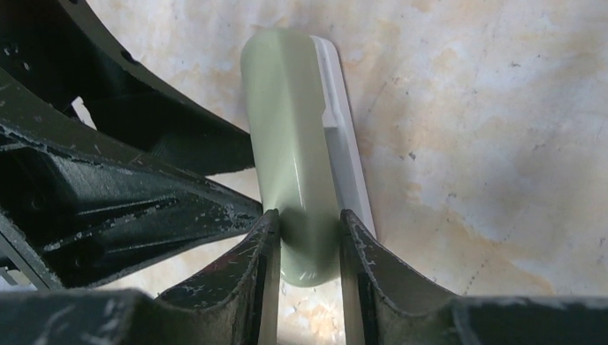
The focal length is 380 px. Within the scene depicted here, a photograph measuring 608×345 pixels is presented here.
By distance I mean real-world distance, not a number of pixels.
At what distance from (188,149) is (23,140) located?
7.9 centimetres

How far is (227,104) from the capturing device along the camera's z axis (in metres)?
0.232

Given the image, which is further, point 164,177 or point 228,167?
point 228,167

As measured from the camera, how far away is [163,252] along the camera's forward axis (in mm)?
157

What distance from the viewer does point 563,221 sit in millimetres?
119

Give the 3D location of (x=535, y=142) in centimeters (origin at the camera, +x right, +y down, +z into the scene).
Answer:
(7.7, -1.0, 12.2)

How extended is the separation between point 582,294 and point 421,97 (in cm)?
8.7

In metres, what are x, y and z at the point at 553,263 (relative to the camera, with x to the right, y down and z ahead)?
(0.083, 0.030, 0.122)

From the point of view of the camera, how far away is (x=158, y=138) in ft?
0.615

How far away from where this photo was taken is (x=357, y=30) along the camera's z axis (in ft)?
0.542

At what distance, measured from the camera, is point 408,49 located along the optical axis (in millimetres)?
150

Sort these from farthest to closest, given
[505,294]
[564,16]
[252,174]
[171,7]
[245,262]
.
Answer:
[171,7], [252,174], [505,294], [564,16], [245,262]

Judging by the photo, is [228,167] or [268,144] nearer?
[268,144]

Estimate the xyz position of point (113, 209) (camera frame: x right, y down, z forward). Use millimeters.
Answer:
(-71, 14, 145)

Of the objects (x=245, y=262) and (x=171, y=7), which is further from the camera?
(x=171, y=7)

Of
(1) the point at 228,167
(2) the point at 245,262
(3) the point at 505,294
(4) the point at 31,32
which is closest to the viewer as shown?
(2) the point at 245,262

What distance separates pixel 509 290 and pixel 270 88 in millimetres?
116

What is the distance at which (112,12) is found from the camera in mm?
326

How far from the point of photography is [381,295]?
70mm

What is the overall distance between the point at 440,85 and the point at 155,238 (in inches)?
4.99

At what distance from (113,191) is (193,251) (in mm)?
142

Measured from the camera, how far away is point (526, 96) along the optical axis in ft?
0.403

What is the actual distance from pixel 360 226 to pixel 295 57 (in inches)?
2.81
